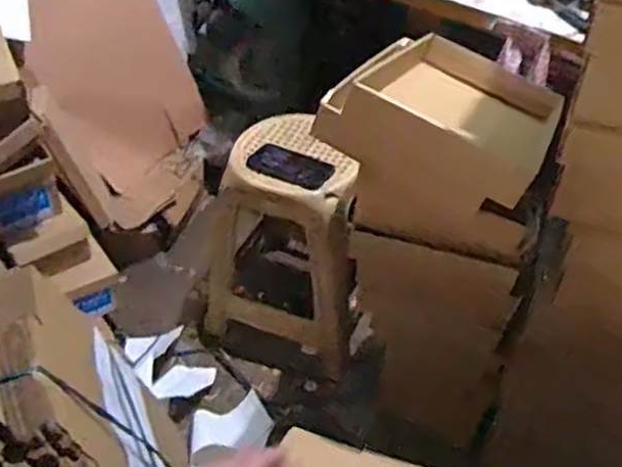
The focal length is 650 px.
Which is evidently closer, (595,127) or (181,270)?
(595,127)

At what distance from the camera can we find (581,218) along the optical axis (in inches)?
29.35

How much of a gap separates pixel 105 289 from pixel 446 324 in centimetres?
71.3

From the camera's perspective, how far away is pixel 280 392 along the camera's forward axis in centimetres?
138.0

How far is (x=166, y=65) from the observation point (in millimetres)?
1724

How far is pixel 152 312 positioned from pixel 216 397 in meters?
0.31

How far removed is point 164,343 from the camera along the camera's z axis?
4.651 feet

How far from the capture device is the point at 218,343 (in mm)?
1439

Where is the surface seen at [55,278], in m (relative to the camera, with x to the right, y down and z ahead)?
(-0.497, 0.088, 1.254)

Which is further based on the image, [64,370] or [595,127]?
[64,370]

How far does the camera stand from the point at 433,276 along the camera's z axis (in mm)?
1317

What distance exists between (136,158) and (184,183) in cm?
17.3

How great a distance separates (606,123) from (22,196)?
1.02 meters

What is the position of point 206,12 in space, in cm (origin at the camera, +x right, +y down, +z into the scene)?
(-27.9, -59.0, 175.5)

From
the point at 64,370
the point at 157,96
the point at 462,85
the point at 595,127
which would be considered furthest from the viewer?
the point at 157,96

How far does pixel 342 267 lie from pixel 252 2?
2.690 ft

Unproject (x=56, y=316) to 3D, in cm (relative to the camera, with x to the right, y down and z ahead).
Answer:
(-48.9, 15.9, 123.6)

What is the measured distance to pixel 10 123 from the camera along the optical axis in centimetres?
113.4

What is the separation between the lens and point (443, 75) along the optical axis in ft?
3.07

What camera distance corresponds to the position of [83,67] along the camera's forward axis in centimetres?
158.0

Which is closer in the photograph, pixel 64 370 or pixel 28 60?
pixel 64 370

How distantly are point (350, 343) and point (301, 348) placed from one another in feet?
0.35

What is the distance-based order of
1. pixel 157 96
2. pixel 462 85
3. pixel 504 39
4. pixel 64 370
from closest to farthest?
1. pixel 462 85
2. pixel 504 39
3. pixel 64 370
4. pixel 157 96
